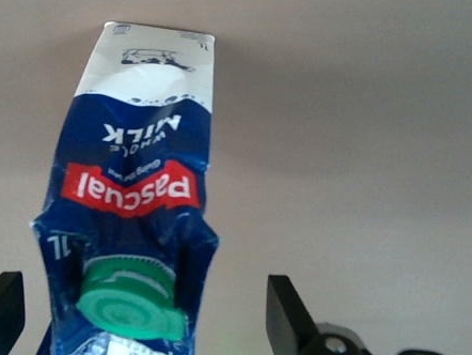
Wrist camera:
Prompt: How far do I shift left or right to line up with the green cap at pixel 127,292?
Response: Left 4 mm

